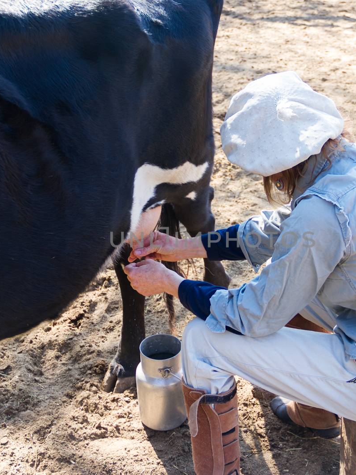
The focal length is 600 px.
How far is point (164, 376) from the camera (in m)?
2.17
